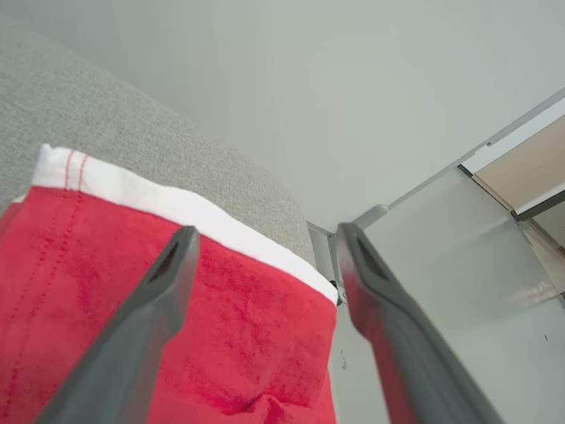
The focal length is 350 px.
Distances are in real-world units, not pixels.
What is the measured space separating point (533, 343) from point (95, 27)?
9.175ft

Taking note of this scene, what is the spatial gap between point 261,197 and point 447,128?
551 millimetres

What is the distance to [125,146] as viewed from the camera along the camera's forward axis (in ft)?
0.783

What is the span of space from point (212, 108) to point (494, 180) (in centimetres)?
346.9

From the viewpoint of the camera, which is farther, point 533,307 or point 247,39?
point 533,307

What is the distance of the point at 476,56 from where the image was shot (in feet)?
2.018

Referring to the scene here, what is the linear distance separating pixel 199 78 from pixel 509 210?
4.098 meters

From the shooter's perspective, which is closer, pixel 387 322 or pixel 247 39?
pixel 387 322

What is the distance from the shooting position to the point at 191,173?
0.273 metres

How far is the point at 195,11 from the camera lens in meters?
0.522

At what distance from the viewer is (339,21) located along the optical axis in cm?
55.3

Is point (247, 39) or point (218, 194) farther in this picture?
point (247, 39)

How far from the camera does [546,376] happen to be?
2.131 m

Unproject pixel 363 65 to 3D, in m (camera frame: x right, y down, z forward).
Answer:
(0.140, -0.256, 0.612)

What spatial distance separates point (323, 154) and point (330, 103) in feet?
0.405

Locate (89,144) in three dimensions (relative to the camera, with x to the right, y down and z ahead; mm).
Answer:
(-127, -44, 217)

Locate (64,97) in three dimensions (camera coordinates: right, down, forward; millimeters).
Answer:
(-149, -79, 223)

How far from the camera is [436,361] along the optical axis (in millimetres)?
68

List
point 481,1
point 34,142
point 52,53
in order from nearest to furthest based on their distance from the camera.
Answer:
point 34,142 < point 52,53 < point 481,1

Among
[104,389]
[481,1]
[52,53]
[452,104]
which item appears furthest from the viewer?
[452,104]

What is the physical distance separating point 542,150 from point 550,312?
1.364 metres

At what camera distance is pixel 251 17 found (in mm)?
537

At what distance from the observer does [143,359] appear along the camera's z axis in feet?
0.223
